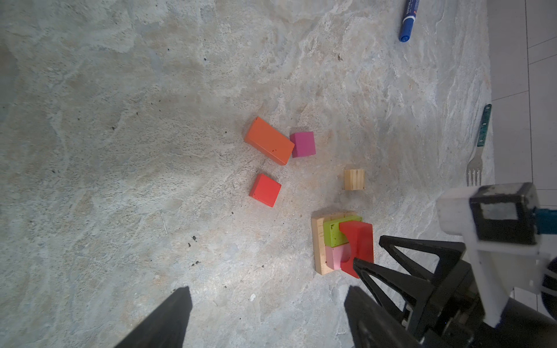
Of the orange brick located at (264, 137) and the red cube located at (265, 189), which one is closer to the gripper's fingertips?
The red cube.

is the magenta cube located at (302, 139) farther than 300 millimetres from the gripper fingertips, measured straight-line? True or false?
False.

